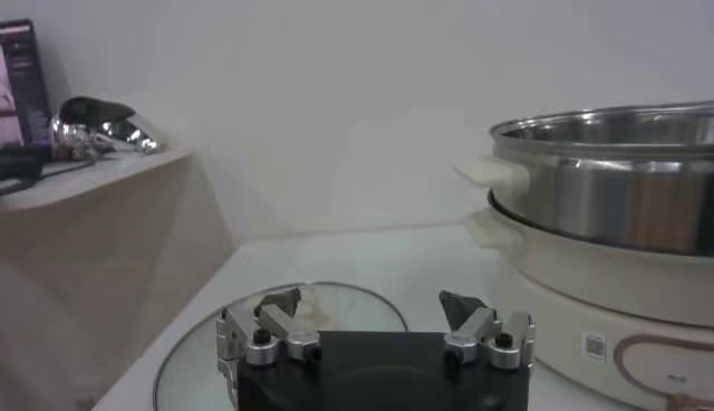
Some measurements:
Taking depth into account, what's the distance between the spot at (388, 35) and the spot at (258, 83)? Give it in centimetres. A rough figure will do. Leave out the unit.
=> 26
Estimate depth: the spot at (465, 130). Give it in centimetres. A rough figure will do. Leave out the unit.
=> 69
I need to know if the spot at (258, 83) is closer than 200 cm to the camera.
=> yes
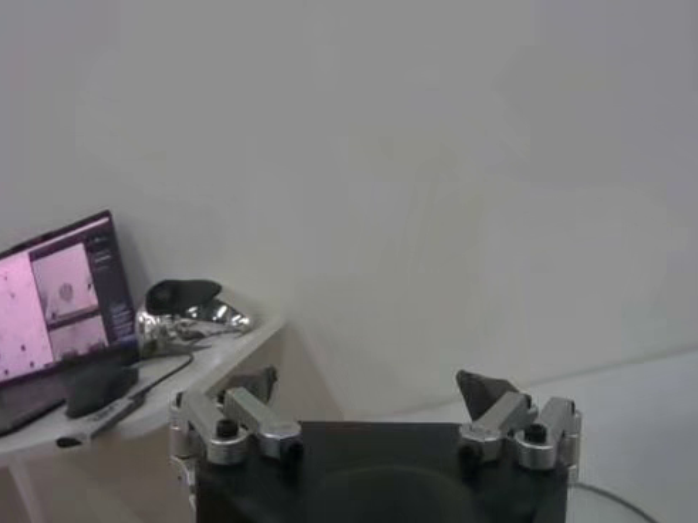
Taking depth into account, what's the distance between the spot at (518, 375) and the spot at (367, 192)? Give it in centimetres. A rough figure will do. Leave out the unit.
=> 35
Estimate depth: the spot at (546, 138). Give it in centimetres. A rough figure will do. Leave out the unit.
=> 63
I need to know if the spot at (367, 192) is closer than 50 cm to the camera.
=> no
